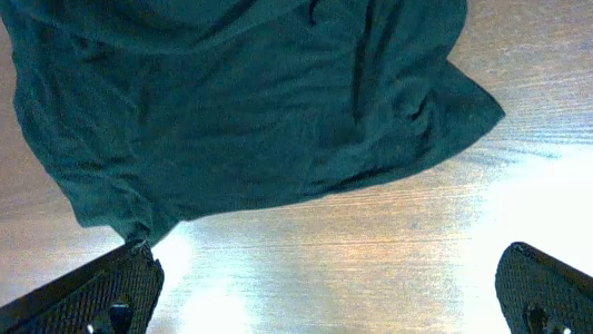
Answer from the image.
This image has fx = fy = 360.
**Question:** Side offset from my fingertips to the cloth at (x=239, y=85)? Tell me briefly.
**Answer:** Close to 4 inches left.

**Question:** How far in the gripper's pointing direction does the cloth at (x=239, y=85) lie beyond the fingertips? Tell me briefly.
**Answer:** Roughly 11 inches.

